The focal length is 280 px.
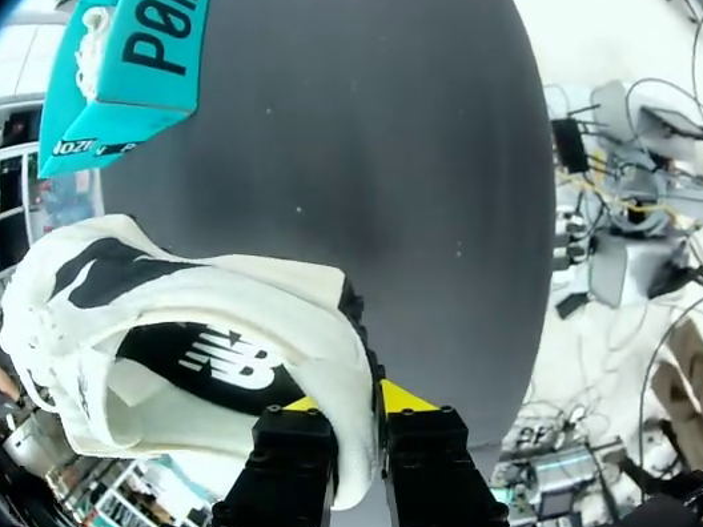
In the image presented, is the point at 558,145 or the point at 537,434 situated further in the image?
the point at 537,434

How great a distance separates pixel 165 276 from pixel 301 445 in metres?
0.073

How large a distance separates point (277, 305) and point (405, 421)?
0.189 ft

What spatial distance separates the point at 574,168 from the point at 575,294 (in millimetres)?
530

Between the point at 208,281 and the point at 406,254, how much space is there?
0.223 metres

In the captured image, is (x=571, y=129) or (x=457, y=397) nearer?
(x=457, y=397)

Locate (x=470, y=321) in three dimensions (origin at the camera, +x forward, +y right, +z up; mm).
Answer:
(286, 131, -63)

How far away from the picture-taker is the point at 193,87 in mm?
270

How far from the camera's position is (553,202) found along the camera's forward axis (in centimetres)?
23.1

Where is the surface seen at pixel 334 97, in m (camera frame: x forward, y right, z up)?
(0.253, -0.018, 0.170)

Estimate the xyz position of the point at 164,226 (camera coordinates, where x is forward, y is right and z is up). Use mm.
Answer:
(349, -278, 57)

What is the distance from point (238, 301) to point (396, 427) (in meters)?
0.064

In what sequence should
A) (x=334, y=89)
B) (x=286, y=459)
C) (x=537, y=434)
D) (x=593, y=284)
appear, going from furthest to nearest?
(x=537, y=434)
(x=593, y=284)
(x=334, y=89)
(x=286, y=459)

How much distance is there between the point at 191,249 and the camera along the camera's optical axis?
34.5cm

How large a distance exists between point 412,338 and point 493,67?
0.313m

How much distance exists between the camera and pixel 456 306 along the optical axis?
28.5cm

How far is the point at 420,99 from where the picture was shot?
0.235m

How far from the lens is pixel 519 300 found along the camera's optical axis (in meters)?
0.266

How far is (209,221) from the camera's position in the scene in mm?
326

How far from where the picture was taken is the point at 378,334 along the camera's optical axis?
12.42 inches

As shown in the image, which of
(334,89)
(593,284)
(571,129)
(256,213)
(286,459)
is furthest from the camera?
(593,284)

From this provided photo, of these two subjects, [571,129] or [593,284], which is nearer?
[571,129]

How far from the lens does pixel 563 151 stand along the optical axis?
0.689 metres
